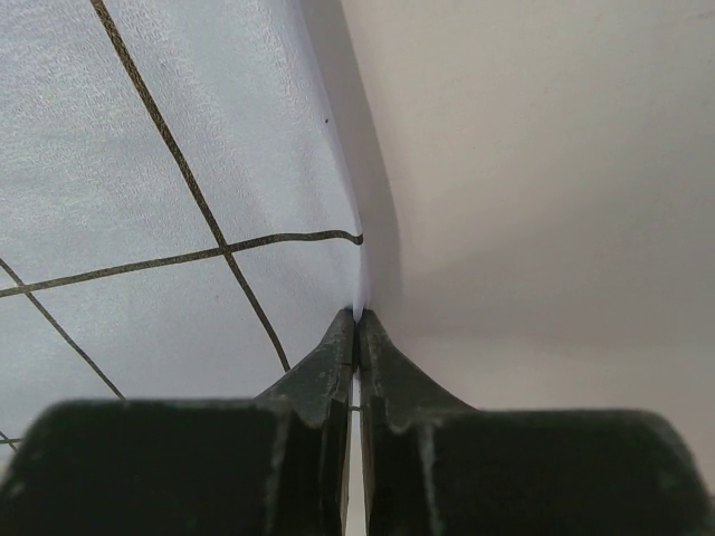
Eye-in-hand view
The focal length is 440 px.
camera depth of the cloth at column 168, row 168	12.0 cm.
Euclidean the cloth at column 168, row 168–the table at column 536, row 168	9.9 cm.
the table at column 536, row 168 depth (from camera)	11.3 cm.
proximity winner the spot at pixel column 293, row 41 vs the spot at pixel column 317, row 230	The spot at pixel column 293, row 41.
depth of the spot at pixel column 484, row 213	12.2 cm.
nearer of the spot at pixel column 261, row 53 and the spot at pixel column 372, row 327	The spot at pixel column 261, row 53.
